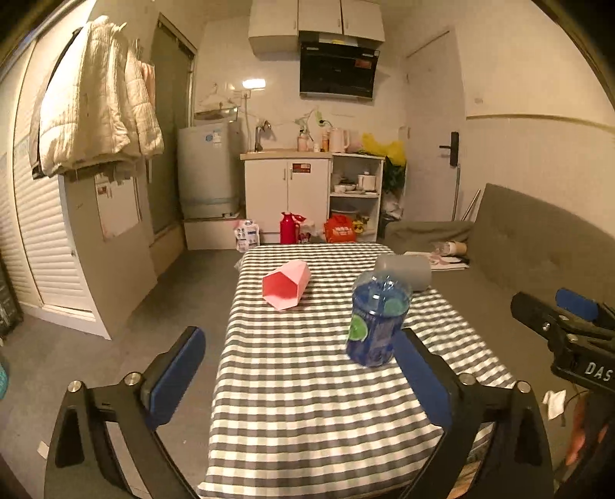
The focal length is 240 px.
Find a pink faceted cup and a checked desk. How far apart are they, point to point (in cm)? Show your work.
Pink faceted cup: at (286, 283), depth ≈ 38.9 cm
Checked desk: at (308, 403), depth ≈ 22.4 cm
Gap across the image ≈ 12.2 cm
Depth gap = 38.9 − 22.4 = 16.5 cm
Distance = √(gap across the image² + depth gap²) = √(12.2² + 16.5²) = 20.5 cm
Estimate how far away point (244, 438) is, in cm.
18.2
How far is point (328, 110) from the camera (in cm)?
195.5
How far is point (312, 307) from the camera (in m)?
0.393
